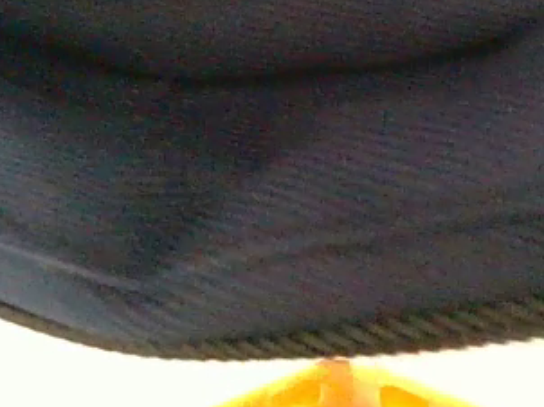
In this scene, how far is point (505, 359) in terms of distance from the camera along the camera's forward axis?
134mm

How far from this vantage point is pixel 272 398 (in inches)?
3.27

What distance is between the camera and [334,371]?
8.9cm

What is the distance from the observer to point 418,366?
0.139 metres
